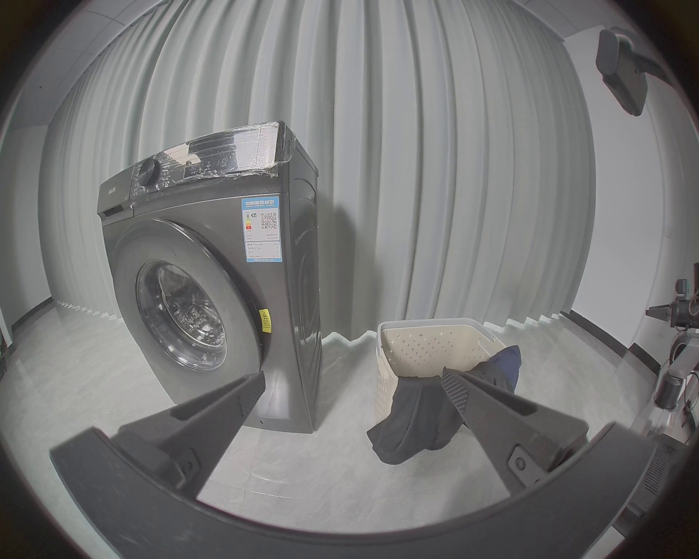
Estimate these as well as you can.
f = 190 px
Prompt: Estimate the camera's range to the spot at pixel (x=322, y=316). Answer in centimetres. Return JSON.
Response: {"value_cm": 95.5}

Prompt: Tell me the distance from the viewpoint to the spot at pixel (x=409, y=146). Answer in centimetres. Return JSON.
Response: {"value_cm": 69.8}

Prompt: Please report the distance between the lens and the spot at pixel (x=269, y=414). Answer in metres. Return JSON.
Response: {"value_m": 0.471}

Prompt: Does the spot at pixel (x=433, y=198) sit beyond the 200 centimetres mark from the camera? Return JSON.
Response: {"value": false}

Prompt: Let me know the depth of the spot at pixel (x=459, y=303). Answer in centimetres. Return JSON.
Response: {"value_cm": 96.6}

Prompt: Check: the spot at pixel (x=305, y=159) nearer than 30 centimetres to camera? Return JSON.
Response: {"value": false}

